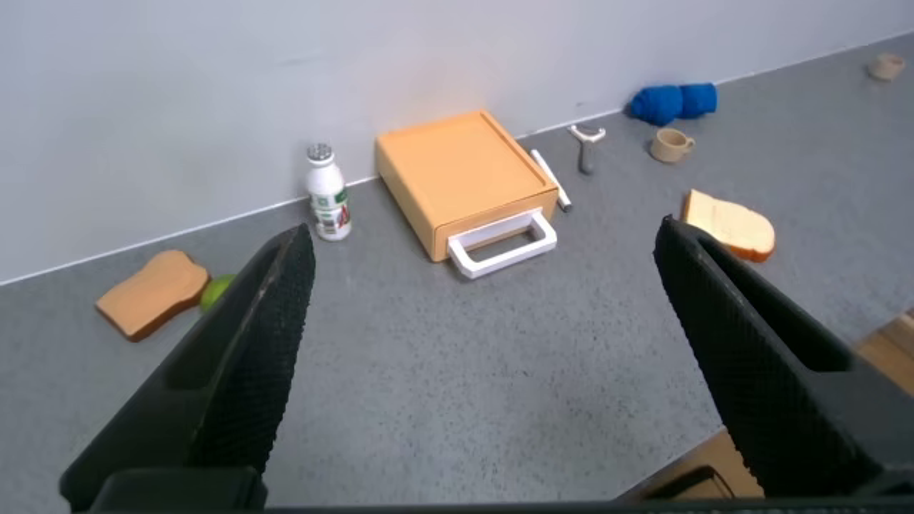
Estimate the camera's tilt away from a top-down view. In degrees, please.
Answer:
About 40 degrees.
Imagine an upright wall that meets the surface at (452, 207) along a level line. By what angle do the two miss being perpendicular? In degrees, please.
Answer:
About 6 degrees.
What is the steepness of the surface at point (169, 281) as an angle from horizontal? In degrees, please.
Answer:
About 1 degree.
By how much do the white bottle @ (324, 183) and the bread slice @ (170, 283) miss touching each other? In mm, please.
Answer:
About 150 millimetres.
